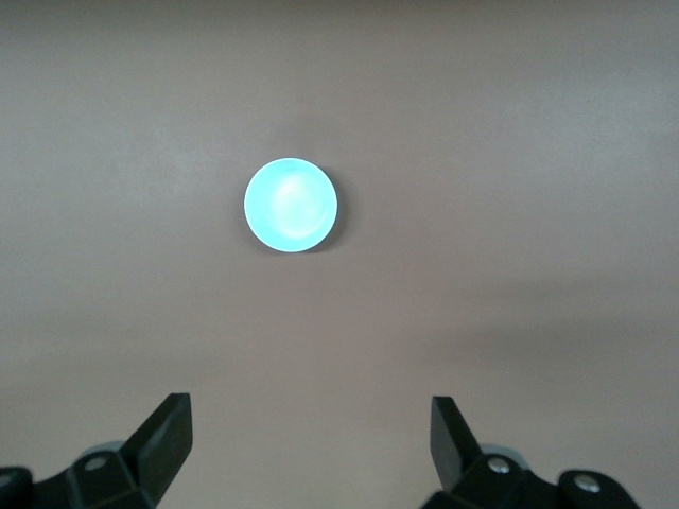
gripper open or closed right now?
The gripper is open, with its two fingers well apart.
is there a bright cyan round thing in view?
Yes, there is.
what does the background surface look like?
It's a plain, smooth greyish-beige surface.
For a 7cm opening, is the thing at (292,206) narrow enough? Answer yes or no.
no
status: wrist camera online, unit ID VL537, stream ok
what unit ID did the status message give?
VL537
